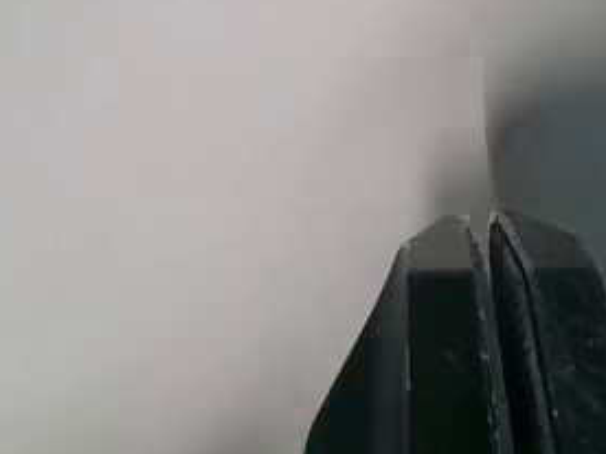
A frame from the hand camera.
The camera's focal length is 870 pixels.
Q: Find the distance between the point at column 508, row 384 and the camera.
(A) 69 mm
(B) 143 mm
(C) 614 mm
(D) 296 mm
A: A
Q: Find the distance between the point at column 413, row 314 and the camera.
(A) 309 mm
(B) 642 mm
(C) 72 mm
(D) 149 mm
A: C
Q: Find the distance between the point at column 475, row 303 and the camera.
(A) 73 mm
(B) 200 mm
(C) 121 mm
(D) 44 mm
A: A
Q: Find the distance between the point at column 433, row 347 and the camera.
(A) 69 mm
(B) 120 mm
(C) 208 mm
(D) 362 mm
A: A
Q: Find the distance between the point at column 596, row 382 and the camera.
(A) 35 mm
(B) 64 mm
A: B
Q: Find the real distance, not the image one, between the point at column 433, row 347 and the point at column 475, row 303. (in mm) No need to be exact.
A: 7 mm
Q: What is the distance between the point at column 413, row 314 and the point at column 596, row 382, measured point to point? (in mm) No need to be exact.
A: 16 mm
